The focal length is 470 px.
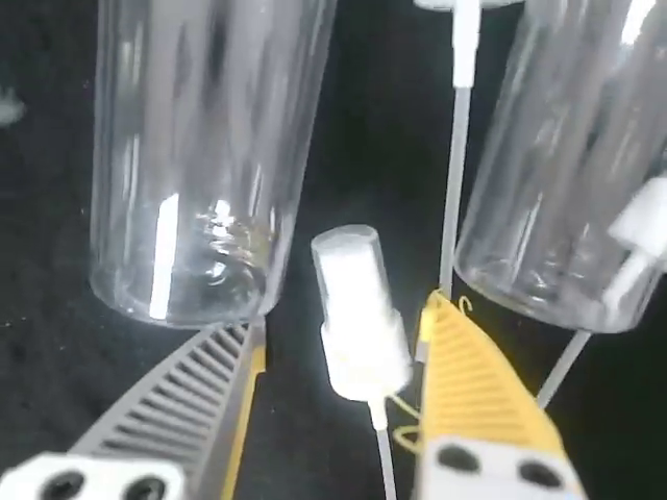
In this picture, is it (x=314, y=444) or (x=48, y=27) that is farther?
(x=314, y=444)

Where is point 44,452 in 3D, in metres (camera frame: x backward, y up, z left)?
(-0.154, -0.068, 0.090)

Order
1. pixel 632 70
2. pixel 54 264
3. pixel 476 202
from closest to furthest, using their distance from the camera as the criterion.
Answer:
pixel 632 70
pixel 476 202
pixel 54 264

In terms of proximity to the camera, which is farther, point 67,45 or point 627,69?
point 67,45

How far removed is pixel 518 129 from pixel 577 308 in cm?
3.9

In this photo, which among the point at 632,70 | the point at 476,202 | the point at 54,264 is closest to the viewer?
the point at 632,70

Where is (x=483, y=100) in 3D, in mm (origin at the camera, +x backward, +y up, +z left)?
(-119, 36, -41)

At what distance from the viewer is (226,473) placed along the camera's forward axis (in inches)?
3.46

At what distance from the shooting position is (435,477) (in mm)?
70

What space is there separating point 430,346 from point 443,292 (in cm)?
2.8

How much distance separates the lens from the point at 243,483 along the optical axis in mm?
158

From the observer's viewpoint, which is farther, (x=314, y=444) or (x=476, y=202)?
(x=314, y=444)

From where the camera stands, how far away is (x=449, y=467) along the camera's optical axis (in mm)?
75

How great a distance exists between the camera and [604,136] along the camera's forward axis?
0.090 meters

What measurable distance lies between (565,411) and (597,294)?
69 mm

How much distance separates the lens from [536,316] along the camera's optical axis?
102mm

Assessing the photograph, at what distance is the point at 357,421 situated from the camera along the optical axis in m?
0.151

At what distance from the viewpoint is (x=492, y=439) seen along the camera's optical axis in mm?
81

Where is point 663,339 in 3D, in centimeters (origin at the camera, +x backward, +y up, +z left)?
(-14.2, -2.9, -10.2)

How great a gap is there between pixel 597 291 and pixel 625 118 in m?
0.035

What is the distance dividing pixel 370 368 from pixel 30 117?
104mm

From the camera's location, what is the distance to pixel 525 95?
0.095 m

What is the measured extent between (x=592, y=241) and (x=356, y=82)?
6.4 centimetres
